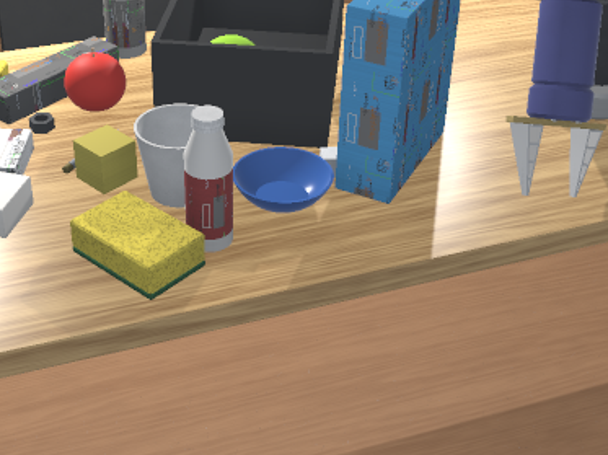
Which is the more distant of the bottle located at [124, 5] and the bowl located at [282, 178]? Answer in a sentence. The bottle is further away.
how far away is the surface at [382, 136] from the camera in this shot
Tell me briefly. 1064 millimetres from the camera.
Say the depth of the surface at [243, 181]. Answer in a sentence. I'd estimate 1102 millimetres.
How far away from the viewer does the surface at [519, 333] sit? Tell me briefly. Estimated at 1869 millimetres.
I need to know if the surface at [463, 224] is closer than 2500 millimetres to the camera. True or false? true
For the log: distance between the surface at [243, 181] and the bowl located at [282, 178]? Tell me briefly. Roughly 49 millimetres.
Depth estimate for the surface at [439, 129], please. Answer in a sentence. That's 1207 millimetres.
